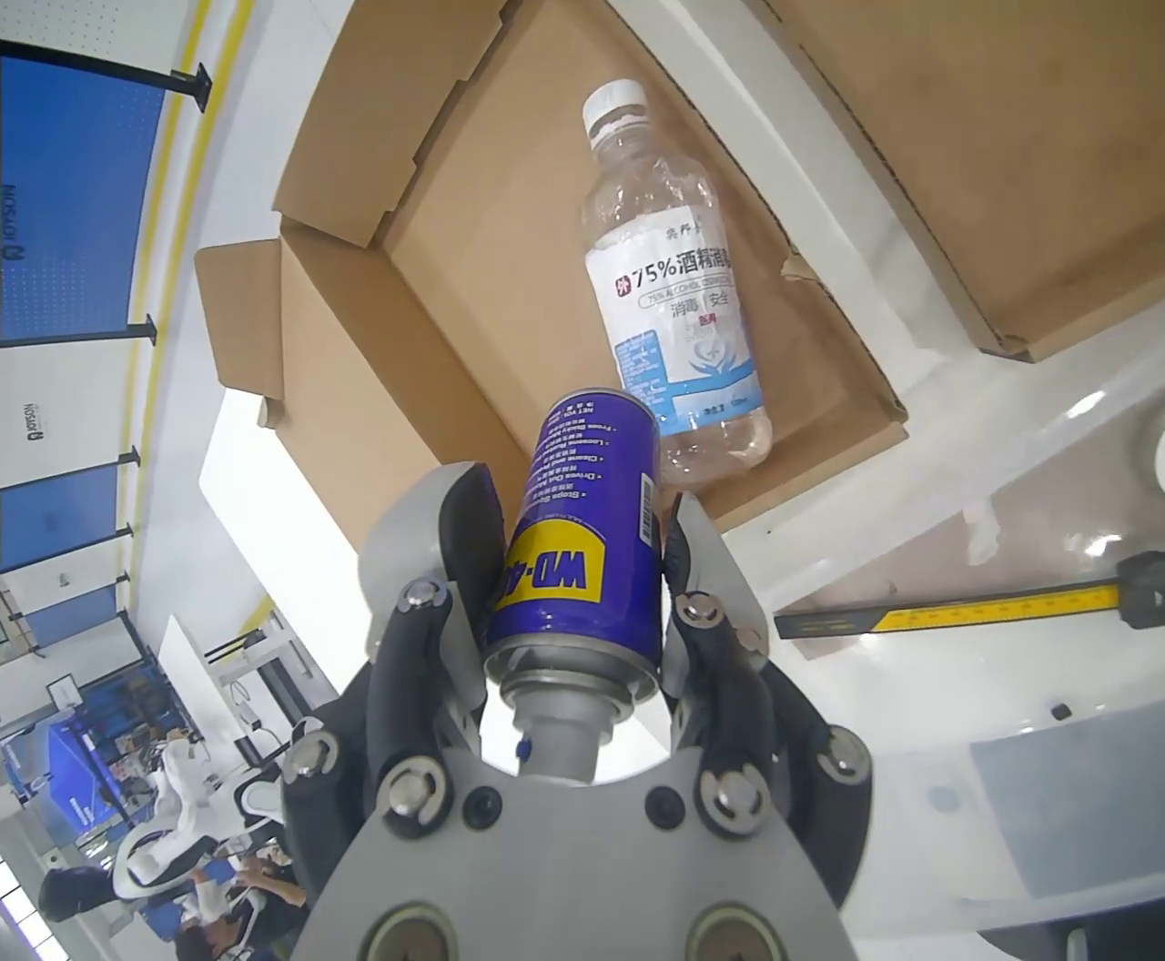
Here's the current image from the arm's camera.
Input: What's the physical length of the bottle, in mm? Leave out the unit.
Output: 183
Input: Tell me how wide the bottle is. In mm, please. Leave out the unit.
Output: 61
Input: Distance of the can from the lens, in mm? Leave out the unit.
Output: 135
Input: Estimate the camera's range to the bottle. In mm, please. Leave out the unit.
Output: 178
